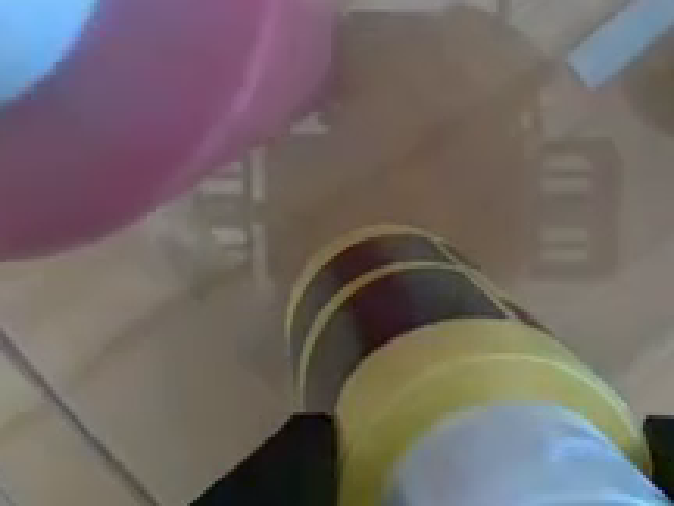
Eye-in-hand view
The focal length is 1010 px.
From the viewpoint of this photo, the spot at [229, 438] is 226 mm away.
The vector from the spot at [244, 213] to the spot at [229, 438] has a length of 51 mm.
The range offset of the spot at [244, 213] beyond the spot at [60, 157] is 142 mm.
